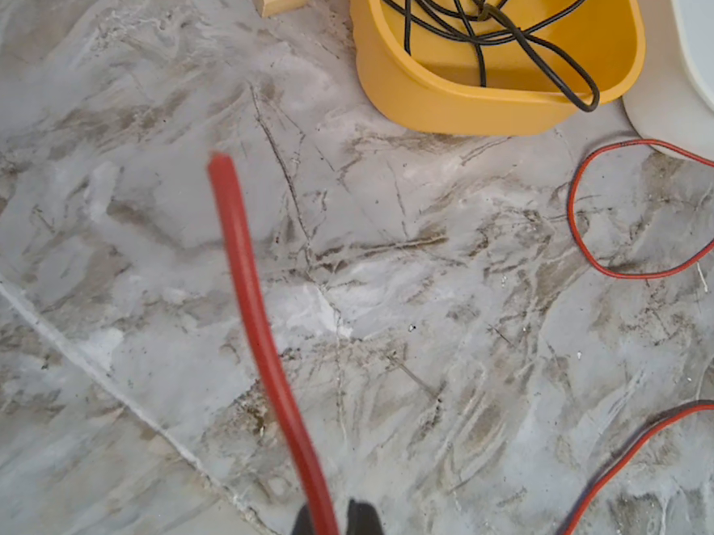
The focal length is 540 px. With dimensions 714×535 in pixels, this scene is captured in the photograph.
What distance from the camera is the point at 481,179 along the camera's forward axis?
0.330 meters

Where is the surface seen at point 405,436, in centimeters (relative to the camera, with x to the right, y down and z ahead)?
(2.4, 7.9, 28.3)

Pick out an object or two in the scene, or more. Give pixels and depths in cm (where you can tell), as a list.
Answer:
- red cable (252, 307)
- yellow tub (462, 113): 28.4 cm

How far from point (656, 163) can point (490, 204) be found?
0.443 feet

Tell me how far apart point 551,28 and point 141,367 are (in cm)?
31.4

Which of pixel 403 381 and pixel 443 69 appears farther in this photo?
pixel 443 69

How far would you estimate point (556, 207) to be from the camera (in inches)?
13.40

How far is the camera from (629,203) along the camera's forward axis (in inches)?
14.06

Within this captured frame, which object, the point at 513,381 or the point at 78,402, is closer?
the point at 78,402

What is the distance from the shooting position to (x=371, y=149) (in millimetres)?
314

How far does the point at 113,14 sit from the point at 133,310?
15.4cm

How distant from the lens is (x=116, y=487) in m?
0.244

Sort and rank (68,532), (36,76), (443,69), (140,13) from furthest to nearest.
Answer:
(443,69) → (140,13) → (36,76) → (68,532)

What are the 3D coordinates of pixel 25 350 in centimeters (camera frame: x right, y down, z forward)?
(-15.0, 3.4, 24.5)

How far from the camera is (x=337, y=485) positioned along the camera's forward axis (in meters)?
0.269

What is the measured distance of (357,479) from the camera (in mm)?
273

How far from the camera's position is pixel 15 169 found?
0.259 meters

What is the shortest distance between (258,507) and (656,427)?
0.750 feet
